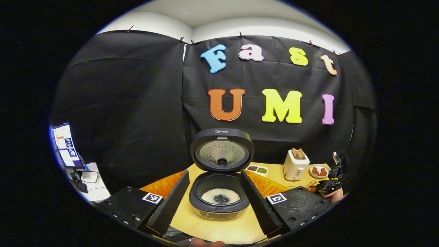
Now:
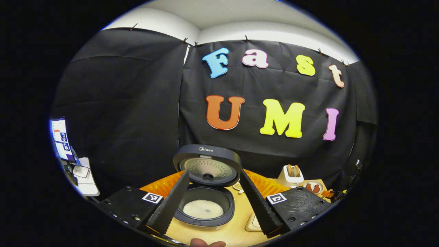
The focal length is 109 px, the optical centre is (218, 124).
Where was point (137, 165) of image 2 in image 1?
[146, 163]
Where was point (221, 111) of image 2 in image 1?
[223, 103]
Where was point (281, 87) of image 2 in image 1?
[277, 78]
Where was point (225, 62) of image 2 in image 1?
[223, 58]
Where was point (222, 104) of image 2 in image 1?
[224, 96]
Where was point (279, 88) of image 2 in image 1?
[276, 78]
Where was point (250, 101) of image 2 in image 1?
[250, 91]
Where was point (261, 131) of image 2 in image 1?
[263, 118]
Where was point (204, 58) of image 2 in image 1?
[202, 55]
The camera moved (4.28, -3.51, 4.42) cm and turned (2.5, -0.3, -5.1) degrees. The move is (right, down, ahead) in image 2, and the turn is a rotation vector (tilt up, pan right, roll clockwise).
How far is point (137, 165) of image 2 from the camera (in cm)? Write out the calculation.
In image 1: (146, 163)
Lens distortion: too large to triangulate
Depth ~ 65.5 cm
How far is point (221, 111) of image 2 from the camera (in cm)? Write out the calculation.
In image 1: (223, 103)
Lens distortion: small
Corrected for the turn = (223, 103) rotated by (-2.5, 0.3, 5.1) degrees = (225, 108)
Disparity in x = 225 - 221 = 4 px, too small to triangulate
Depth ~ 86.4 cm
